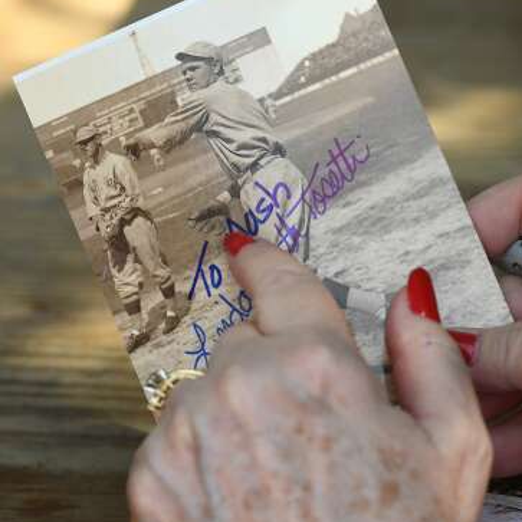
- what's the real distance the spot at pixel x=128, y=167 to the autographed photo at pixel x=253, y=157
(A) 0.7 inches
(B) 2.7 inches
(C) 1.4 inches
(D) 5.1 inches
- (C)
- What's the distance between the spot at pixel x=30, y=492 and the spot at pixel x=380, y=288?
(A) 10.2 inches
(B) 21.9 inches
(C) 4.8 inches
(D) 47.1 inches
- (C)
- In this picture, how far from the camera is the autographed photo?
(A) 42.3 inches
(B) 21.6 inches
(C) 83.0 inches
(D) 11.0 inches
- (B)
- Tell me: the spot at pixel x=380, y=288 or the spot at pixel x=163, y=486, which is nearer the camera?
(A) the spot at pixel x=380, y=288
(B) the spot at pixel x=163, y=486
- (B)
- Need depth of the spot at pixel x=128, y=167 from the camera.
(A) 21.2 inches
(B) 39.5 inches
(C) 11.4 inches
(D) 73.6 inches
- (A)
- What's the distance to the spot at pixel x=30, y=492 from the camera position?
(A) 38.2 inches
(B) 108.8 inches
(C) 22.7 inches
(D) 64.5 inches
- (C)
